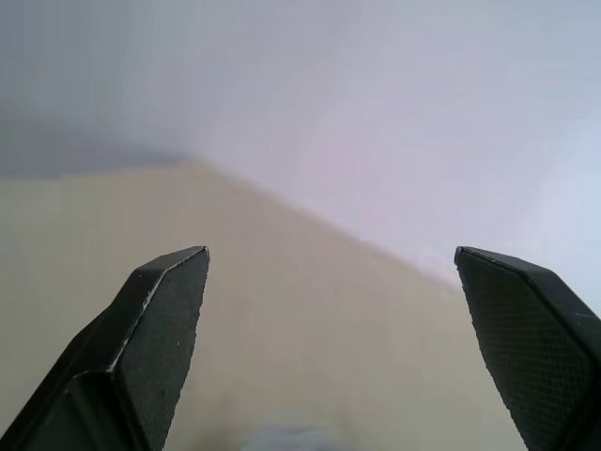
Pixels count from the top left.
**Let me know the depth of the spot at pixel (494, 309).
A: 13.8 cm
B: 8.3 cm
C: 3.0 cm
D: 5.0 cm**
B

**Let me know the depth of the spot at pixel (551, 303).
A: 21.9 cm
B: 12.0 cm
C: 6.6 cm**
C

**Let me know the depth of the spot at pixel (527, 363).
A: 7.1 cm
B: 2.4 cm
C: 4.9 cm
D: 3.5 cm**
A

